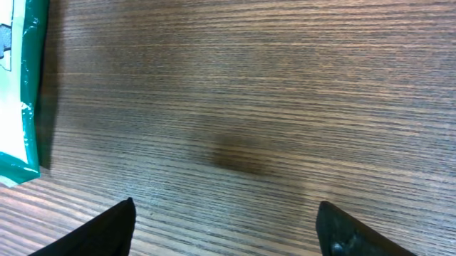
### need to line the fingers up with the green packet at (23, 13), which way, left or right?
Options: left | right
left

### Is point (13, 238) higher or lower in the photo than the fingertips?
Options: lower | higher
lower

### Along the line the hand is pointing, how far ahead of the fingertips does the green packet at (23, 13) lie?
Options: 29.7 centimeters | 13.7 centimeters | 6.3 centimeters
6.3 centimeters

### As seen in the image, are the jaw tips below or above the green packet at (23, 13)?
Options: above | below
below

